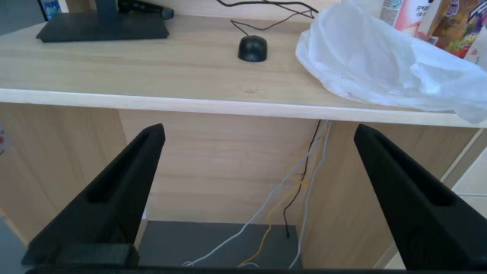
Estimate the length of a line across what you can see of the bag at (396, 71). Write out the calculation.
Physical span ≈ 8.5 cm
Endpoints: (380, 104), (413, 37)
Apparent span = √((413 − 380)² + (104 − 37)²) = 75 px
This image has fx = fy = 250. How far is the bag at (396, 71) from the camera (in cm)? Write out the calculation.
Distance = focal length × physical span / apparent span = 250 × 8.5 / 75 = 28.3 cm
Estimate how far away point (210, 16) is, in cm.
68.4
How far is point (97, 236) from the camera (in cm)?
6.9
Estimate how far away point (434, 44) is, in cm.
36.7
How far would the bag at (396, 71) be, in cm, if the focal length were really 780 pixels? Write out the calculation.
Distance = focal length × physical span / apparent span = 780 × 8.5 / 75 = 88.4 cm
